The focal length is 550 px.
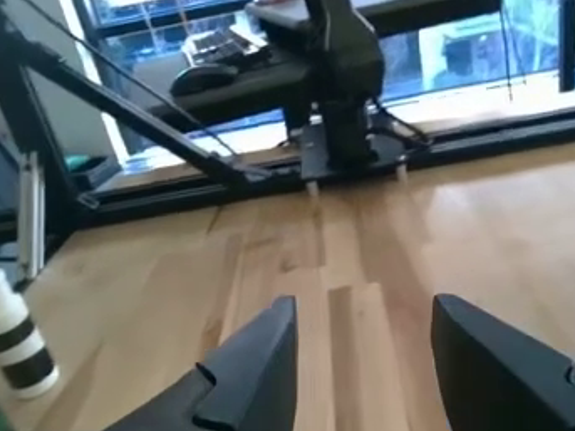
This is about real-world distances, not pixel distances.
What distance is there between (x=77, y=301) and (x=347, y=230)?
273 millimetres

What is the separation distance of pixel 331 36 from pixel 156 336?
350 mm

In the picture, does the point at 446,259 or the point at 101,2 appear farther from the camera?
the point at 101,2

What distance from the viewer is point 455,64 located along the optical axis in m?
3.573

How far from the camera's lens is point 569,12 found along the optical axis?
2220 millimetres

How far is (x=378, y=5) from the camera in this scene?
1003 mm

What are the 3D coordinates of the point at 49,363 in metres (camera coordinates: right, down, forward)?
(-0.181, 0.113, 0.423)

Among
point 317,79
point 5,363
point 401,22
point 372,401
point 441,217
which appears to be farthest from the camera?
point 401,22

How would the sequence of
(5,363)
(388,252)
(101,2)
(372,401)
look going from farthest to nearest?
(101,2), (388,252), (5,363), (372,401)

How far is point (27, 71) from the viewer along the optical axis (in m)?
0.617

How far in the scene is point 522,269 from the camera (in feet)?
1.402

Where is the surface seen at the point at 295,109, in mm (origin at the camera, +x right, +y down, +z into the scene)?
(17, -184, 951)

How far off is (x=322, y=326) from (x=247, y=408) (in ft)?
1.199

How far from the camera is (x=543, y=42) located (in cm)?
332.8

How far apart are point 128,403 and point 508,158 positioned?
486mm

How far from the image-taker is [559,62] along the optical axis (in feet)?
7.836

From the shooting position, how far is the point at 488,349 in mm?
76

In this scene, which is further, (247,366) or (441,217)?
(441,217)

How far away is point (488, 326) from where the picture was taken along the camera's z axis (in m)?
0.086

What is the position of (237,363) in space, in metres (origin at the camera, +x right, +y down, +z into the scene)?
(-0.007, 0.020, 0.074)

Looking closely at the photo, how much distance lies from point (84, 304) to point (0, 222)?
0.285 meters

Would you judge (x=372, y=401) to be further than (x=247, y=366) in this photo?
Yes

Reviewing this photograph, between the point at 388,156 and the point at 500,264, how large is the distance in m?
0.233
